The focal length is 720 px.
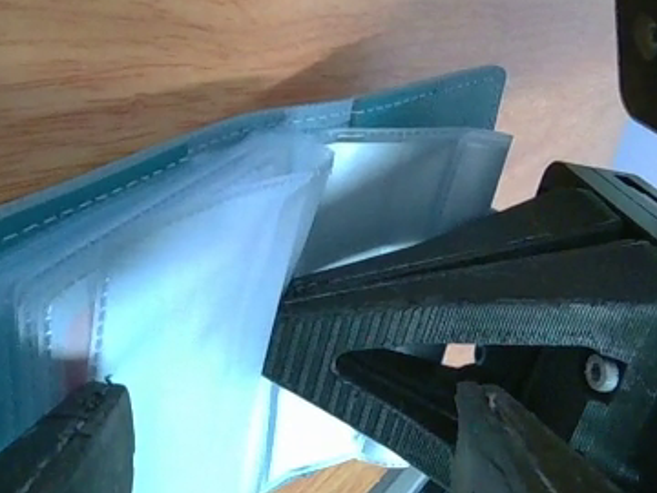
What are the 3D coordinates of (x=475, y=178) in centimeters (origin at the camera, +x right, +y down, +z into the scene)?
(3.5, -1.7, 17.3)

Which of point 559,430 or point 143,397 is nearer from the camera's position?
point 143,397

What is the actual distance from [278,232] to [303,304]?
1.8cm

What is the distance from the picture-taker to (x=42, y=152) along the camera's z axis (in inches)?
3.61

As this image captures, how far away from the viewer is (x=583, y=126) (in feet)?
1.494

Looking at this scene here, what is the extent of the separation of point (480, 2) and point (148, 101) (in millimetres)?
141

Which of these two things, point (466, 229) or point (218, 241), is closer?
point (218, 241)

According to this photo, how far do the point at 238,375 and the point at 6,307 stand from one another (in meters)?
0.060

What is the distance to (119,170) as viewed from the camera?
10.2cm

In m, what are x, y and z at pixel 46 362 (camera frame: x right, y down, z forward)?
(-0.032, 0.013, 0.081)

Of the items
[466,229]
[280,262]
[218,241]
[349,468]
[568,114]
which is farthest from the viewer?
[568,114]

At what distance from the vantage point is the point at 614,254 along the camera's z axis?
14.0 centimetres

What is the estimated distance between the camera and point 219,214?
0.351 feet

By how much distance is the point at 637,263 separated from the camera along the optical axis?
0.137 meters

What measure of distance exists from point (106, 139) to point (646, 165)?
2.162ft

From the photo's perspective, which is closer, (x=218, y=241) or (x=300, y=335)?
(x=218, y=241)

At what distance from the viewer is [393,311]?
132 mm

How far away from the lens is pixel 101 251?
0.088 m

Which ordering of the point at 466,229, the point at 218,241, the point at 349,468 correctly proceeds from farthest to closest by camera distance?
the point at 349,468
the point at 466,229
the point at 218,241

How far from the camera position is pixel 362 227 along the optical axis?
15.5 centimetres

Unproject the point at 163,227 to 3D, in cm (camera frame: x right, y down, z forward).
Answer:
(-2.3, -0.3, 9.7)

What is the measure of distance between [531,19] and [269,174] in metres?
0.188
